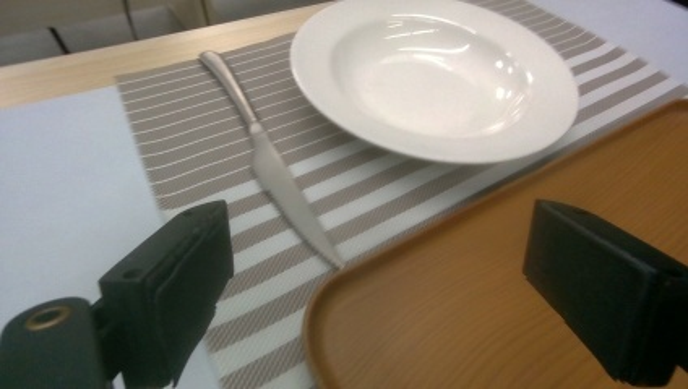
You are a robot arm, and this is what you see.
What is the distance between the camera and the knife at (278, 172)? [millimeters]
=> 227 millimeters
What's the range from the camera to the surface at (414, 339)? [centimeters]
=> 16.8 centimeters
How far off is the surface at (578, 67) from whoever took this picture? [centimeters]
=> 33.4 centimeters
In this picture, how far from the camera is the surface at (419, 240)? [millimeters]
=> 195 millimeters
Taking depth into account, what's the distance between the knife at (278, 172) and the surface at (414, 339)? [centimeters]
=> 12.7 centimeters
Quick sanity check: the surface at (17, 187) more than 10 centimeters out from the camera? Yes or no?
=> yes
